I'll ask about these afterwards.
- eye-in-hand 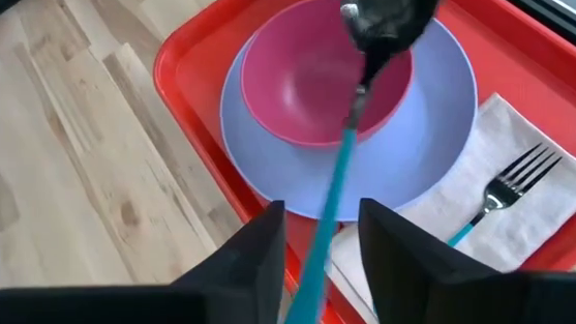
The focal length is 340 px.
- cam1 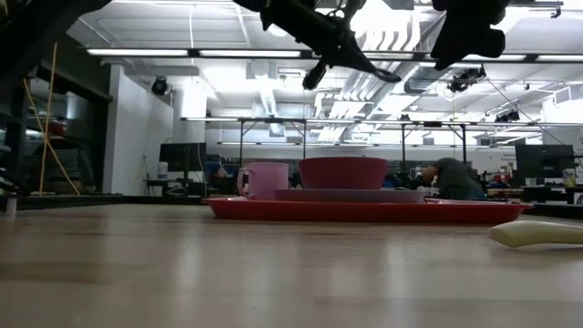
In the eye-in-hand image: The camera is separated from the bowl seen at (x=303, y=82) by 14.1 inches.
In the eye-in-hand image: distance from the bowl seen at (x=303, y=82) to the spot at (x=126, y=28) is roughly 12.2 inches
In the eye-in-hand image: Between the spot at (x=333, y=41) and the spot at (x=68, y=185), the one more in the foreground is the spot at (x=333, y=41).
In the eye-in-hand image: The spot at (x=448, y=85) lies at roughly 13.1 inches from the camera.
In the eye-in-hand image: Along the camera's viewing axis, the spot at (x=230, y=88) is 14.7 inches out.
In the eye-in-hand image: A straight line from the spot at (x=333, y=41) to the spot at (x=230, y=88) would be 4.8 inches long.
